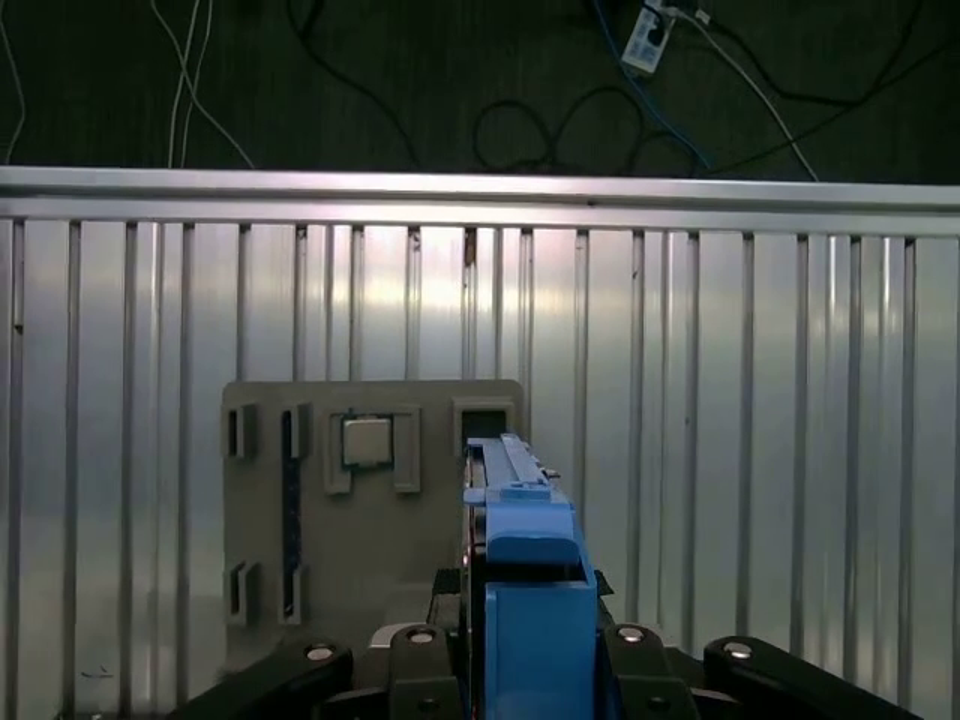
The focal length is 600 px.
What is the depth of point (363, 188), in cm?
42.2
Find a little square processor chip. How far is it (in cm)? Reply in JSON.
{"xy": [369, 443], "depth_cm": 40.5}
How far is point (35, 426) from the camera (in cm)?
41.7
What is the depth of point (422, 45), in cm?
126.1
